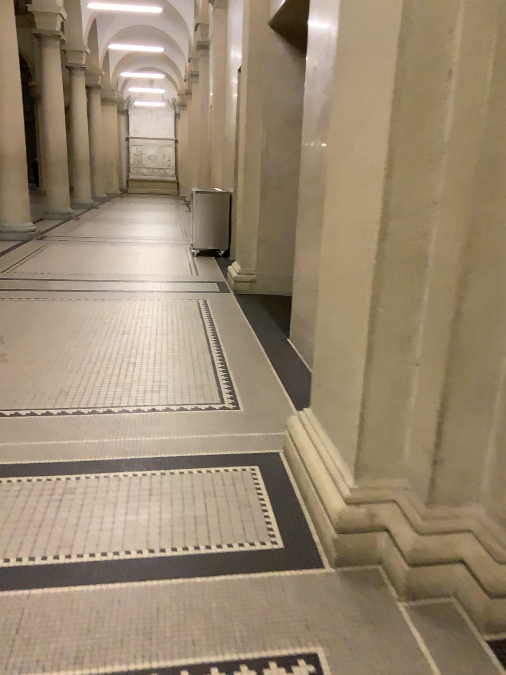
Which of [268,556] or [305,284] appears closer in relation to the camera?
[268,556]

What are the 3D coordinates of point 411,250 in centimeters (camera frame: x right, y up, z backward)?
(49, 25, -172)

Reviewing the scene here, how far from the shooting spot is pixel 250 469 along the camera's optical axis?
8.27 ft

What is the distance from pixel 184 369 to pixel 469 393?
2332mm

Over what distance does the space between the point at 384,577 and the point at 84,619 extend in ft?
3.14

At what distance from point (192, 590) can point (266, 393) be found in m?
1.69

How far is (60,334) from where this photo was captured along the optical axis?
172 inches

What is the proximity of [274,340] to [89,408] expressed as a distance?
5.76ft

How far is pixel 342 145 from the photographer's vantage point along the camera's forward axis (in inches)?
81.1

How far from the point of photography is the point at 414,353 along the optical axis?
1824mm

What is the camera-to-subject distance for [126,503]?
2215mm

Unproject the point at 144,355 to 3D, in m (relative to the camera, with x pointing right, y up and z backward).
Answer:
(-0.76, -0.18, -3.95)

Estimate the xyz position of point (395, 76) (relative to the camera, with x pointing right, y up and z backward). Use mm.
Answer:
(410, 725, -1592)

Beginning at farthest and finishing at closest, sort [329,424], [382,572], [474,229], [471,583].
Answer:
[329,424], [382,572], [471,583], [474,229]

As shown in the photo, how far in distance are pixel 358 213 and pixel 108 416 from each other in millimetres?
1760

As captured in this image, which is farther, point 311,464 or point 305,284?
point 305,284

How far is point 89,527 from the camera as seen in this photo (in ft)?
6.74

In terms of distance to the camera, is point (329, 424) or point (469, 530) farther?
point (329, 424)

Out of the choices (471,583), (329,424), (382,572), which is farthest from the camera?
(329,424)

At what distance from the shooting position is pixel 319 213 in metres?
3.95

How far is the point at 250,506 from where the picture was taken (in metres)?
2.24

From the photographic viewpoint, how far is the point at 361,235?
201cm

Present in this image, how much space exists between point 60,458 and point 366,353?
153 cm
